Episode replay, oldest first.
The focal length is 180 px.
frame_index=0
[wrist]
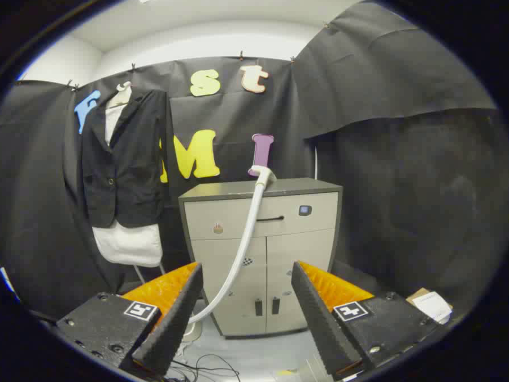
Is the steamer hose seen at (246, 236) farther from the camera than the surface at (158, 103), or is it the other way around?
The surface at (158, 103)

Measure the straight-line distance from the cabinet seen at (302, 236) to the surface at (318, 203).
13.5 centimeters

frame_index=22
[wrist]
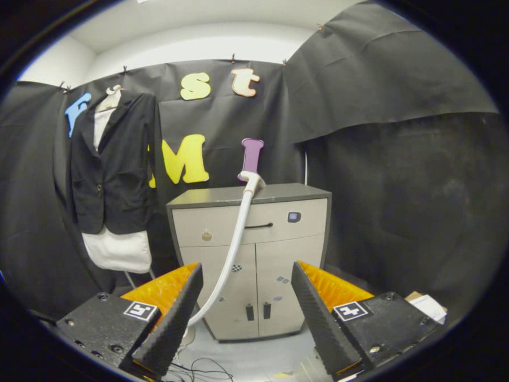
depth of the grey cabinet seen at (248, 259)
54.9 centimeters

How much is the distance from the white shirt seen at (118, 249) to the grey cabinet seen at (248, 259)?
47.6 centimeters

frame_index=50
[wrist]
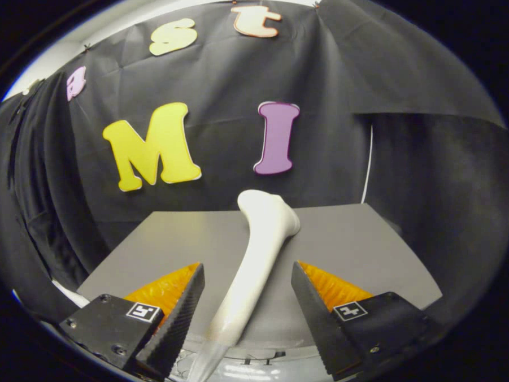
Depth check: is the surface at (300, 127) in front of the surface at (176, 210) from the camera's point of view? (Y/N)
Y

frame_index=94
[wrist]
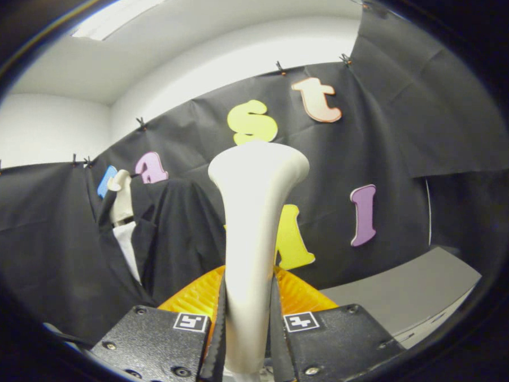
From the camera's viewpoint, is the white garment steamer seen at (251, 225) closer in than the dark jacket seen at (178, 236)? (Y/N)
Y

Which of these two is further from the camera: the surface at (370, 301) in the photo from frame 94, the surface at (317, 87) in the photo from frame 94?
The surface at (317, 87) in the photo from frame 94

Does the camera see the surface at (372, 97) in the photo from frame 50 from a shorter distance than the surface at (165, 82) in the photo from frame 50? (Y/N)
Y

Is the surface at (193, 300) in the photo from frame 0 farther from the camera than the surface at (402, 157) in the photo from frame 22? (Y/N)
N

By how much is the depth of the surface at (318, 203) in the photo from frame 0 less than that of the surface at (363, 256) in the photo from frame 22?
12.1 centimeters

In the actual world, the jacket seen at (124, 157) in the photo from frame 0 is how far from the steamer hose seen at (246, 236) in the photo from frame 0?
52.9 centimeters

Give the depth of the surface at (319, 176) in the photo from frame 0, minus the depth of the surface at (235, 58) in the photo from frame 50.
62.0 centimeters

